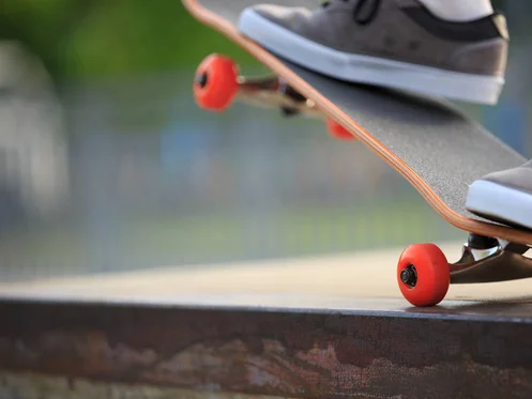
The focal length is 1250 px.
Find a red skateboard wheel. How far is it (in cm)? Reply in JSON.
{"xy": [423, 275], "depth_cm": 103.3}
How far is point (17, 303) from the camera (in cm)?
131.9
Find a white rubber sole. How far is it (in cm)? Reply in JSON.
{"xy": [368, 64], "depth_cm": 129.4}
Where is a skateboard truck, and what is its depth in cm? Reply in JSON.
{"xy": [485, 267], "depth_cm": 108.0}
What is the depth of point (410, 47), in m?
1.279
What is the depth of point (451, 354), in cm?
96.5
